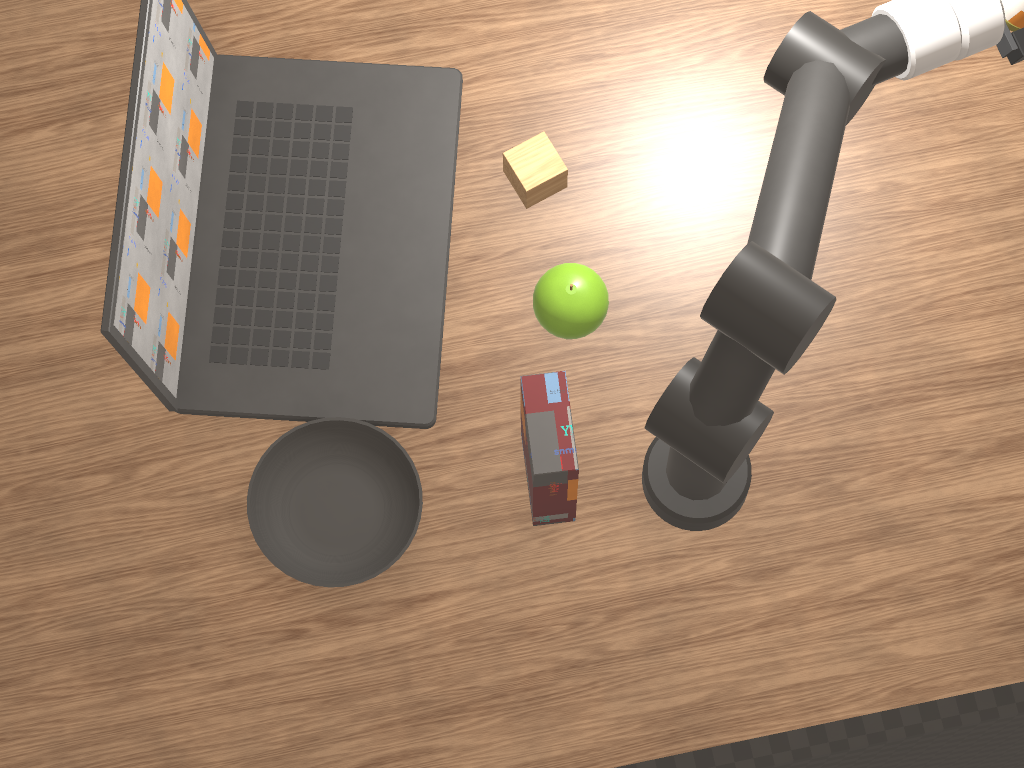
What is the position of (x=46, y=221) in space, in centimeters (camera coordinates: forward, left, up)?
(239.5, 44.0, 15.3)

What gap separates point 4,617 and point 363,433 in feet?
1.187

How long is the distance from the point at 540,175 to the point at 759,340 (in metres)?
0.427

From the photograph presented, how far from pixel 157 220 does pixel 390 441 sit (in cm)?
28.8

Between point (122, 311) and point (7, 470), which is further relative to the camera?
point (7, 470)

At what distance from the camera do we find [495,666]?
2.262 metres

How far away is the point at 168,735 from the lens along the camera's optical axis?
7.366ft

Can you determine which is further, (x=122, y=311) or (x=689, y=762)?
(x=122, y=311)

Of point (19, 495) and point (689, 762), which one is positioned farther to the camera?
point (19, 495)

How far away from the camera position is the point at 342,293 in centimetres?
235.8

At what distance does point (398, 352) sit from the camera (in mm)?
2340

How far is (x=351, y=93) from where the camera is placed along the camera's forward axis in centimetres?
242.0

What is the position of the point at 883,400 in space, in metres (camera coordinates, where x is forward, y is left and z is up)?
(2.335, -0.342, -0.015)

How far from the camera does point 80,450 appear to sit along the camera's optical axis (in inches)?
91.56

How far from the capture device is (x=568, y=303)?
229.9cm

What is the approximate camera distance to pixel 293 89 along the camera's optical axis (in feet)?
7.944

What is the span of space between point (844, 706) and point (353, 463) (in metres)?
0.493

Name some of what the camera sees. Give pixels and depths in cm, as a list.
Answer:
- laptop [282, 230]: 237.7 cm
- box [549, 448]: 214.4 cm
